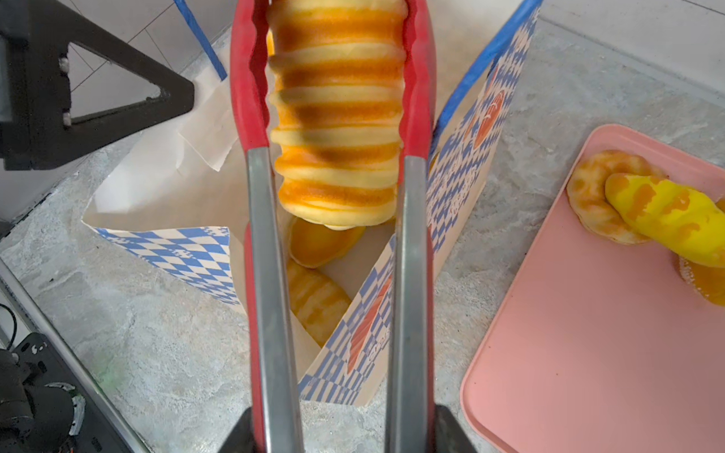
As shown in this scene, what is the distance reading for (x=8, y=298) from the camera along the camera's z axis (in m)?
0.459

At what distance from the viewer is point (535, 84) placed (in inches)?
20.56

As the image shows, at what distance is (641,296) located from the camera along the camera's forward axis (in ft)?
1.354

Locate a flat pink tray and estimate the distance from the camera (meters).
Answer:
(645, 404), 0.378 meters

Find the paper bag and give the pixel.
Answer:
(468, 162)

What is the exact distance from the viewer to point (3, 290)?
0.465 m

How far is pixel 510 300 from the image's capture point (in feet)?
1.373

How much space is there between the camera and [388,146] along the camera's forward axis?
0.402 ft

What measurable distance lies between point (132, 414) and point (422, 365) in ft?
1.465

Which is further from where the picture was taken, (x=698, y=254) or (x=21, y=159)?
(x=698, y=254)

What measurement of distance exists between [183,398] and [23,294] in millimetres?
255

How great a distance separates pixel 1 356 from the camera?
31.8cm

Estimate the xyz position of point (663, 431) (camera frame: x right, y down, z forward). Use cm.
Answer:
(27.5, 17.5, 36.9)

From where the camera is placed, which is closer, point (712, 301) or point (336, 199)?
point (336, 199)

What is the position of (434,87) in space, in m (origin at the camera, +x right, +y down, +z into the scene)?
(0.021, -0.038, 0.113)

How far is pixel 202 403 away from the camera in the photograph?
404mm

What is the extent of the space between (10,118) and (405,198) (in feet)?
0.483

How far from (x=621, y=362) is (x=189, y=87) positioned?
0.443 metres

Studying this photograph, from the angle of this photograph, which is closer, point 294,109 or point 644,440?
point 294,109
